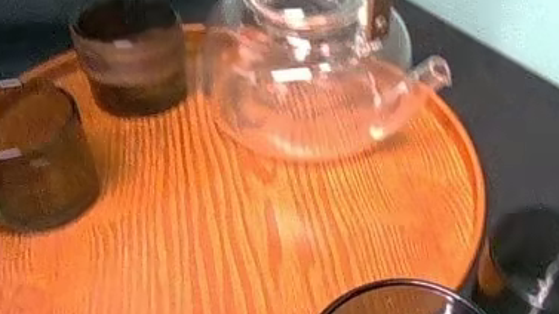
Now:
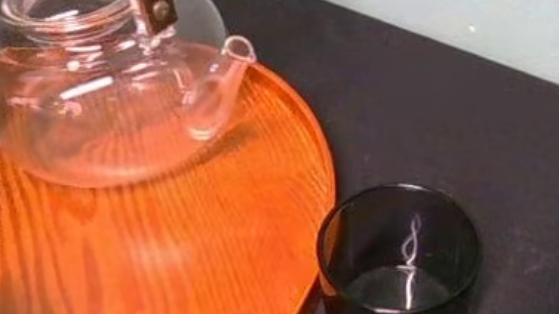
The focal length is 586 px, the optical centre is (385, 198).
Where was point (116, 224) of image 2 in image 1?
[292, 192]
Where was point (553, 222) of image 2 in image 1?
out of view
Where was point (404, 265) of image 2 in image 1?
[535, 279]
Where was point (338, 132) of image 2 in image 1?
[482, 155]
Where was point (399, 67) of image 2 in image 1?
[538, 110]
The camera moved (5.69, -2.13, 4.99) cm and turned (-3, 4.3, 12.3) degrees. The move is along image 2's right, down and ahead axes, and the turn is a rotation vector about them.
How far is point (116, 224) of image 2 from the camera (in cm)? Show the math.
In image 1: (292, 192)
Lens distortion: small
Without the rotation = (292, 192) rotated by (3, -4.3, -12.3) degrees = (244, 186)
Disparity in x = 244 - 116 = 128 px
Pixels from centre = 244 - 385 = -141 px
Depth = (focal length × move right - pixels from centre × move ahead) / disparity = (586 × 5.69 - (-141) × 4.99) / 128 = (3334.34 - (-703.59)) / 128 = 4037.93 / 128 = 31.5 cm
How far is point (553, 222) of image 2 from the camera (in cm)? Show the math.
In image 1: out of view, so can't triangulate
Estimated depth ≈ 31.5 cm
